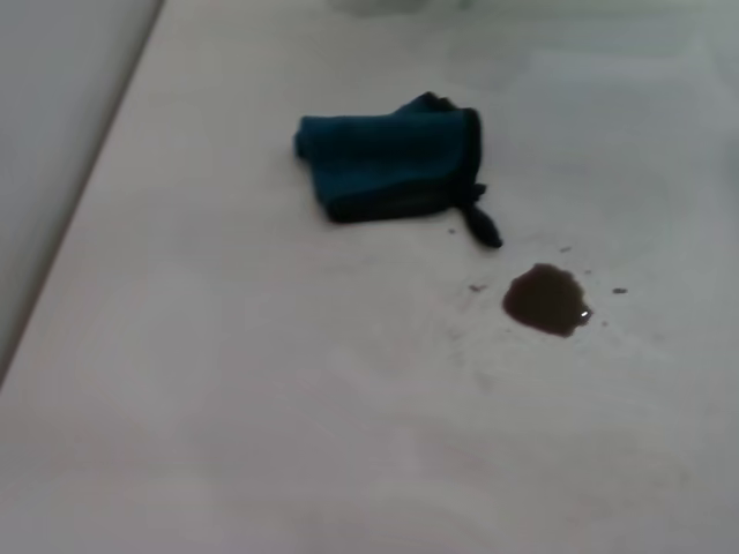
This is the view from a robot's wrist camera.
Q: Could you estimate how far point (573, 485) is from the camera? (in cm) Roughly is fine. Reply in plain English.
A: The camera is separated from point (573, 485) by 35 cm.
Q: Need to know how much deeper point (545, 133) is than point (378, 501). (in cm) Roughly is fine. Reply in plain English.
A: Taking point (378, 501) as the reference, point (545, 133) is farther away by 13 cm.
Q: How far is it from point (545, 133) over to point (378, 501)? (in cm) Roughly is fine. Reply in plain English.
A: From point (545, 133) to point (378, 501) it is 28 cm.
